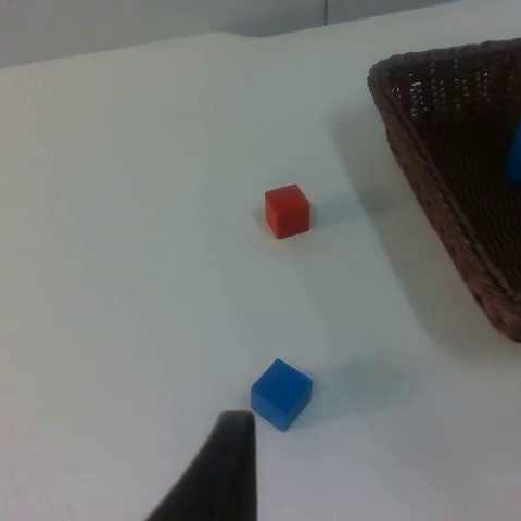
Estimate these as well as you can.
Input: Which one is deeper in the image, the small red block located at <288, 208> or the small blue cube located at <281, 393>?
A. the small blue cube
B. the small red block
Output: B
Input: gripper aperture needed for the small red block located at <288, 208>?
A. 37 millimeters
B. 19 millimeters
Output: A
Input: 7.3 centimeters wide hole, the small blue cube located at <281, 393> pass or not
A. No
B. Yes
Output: B
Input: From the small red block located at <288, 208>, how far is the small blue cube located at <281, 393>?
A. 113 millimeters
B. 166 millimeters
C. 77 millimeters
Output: B
